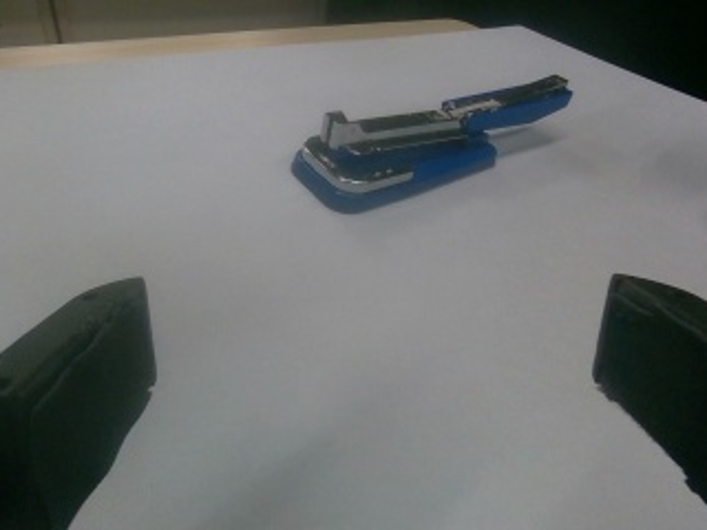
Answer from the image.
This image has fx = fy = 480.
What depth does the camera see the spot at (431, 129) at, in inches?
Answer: The depth is 11.2 inches.
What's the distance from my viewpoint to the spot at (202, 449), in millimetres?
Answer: The spot at (202, 449) sits about 149 millimetres away.
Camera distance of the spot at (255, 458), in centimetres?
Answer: That's 15.0 centimetres.
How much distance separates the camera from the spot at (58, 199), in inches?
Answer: The spot at (58, 199) sits about 8.7 inches away.
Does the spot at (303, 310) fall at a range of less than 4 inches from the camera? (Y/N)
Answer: N
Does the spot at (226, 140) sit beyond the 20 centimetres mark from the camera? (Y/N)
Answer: Y
